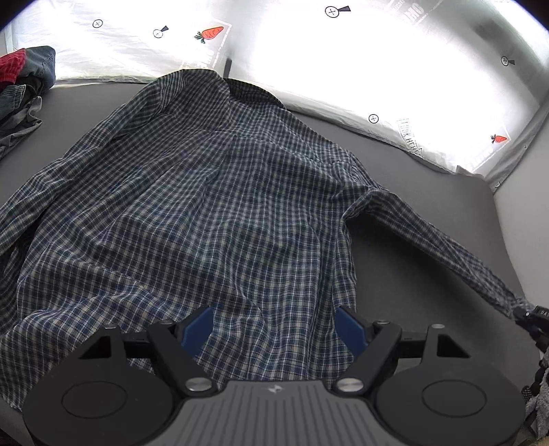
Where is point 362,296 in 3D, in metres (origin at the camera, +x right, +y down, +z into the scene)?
(0.118, 0.063, 0.322)

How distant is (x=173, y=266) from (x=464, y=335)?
449 millimetres

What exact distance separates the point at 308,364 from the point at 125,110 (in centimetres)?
42.5

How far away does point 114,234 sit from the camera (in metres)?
0.23

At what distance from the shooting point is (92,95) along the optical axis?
17.31 inches

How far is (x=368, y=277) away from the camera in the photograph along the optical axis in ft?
1.12

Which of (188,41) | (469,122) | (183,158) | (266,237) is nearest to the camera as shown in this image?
(266,237)

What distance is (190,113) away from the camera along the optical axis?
1.386 feet

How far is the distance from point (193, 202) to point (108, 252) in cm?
11.7

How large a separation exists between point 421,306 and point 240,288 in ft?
0.90

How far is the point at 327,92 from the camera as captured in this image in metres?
0.54

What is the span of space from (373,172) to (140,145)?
45.5 centimetres

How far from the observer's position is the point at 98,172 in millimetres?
287

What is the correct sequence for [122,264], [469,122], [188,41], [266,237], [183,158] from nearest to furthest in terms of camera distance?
1. [122,264]
2. [266,237]
3. [183,158]
4. [188,41]
5. [469,122]

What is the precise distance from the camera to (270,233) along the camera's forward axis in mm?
315

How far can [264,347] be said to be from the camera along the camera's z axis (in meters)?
0.23

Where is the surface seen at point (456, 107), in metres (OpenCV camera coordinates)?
(0.492, -0.378, 0.482)

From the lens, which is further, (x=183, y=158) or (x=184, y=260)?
(x=183, y=158)

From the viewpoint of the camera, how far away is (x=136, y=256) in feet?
0.80

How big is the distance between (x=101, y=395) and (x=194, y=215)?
0.26 m

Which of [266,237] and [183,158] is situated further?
[183,158]

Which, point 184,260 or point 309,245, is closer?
point 184,260

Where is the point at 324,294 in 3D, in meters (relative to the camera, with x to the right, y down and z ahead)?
(0.059, 0.053, 0.291)
